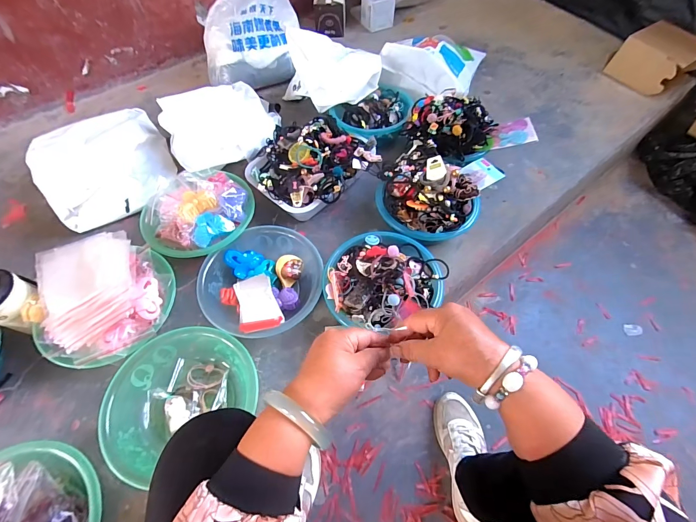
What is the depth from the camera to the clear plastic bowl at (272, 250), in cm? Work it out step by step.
Opposite edges: (196, 280), (322, 280)
Actual size across the view: about 25.4 cm
Apparent size = 322 - 196 = 126 px
Focal length: about 340 px
Distance from the camera = focal length * actual size / apparent size = 340 * 25.4 / 126 = 68.5 cm
